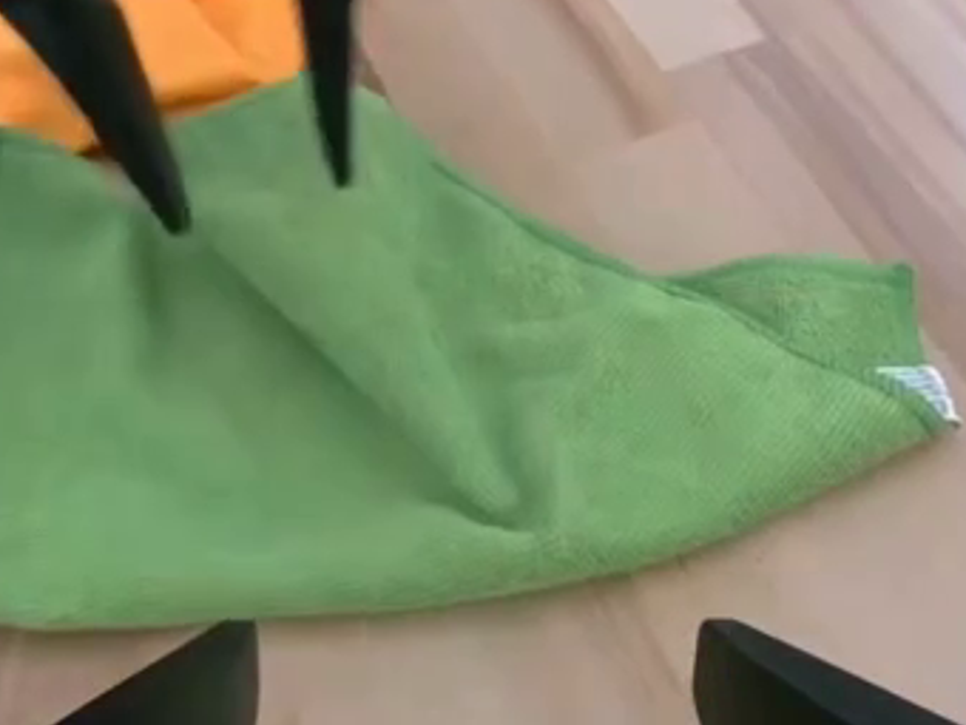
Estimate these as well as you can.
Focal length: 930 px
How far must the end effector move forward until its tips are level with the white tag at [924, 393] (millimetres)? 149
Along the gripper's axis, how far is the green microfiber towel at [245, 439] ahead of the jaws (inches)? 6.5
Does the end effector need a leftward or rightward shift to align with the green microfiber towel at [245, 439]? left
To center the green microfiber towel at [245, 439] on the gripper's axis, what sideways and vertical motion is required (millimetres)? left by 59, down by 24
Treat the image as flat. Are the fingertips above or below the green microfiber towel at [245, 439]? below
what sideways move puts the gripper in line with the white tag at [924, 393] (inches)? right by 5.1
